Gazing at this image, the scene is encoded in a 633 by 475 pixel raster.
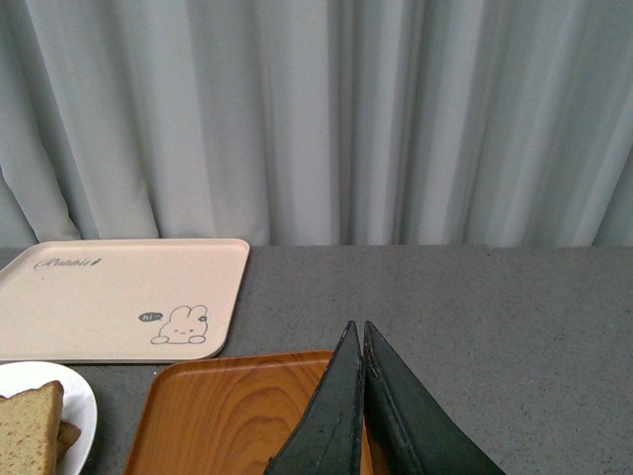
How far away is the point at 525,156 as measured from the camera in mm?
610

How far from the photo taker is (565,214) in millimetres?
684

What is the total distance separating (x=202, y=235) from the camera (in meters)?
0.677

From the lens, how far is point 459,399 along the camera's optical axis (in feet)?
1.349

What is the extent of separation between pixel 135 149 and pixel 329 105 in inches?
11.89

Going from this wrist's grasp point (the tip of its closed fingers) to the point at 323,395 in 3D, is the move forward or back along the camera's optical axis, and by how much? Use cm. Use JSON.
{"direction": "back", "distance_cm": 2.7}

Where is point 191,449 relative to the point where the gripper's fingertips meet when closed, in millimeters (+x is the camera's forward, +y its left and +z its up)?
(264, 125, -171)

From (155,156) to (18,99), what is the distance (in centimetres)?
18.9

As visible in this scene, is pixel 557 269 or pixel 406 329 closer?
pixel 406 329

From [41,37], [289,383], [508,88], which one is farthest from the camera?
[508,88]

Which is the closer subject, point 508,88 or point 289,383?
point 289,383

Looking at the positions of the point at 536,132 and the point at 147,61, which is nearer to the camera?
the point at 147,61

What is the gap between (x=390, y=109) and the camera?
0.579m

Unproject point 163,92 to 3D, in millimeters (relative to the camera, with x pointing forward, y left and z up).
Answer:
(544, 213, 208)

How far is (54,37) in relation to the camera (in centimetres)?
49.1

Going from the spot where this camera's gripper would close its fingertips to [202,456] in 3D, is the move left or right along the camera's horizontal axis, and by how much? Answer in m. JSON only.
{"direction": "left", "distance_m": 0.113}

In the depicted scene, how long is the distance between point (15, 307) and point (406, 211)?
0.615 m

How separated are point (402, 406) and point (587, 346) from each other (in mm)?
520

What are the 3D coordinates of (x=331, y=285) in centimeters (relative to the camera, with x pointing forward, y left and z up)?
(58.8, -2.2, -6.5)

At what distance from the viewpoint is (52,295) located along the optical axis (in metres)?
0.568

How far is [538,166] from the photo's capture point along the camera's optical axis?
0.618 meters

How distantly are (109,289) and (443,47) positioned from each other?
59.7 centimetres

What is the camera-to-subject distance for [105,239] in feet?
2.195

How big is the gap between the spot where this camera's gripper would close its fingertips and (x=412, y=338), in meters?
0.415

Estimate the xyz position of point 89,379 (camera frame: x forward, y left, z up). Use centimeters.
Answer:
(44.1, 25.7, -15.5)

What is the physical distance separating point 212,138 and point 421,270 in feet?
1.234

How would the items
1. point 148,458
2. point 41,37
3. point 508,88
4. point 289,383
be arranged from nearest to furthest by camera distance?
point 148,458 < point 289,383 < point 41,37 < point 508,88
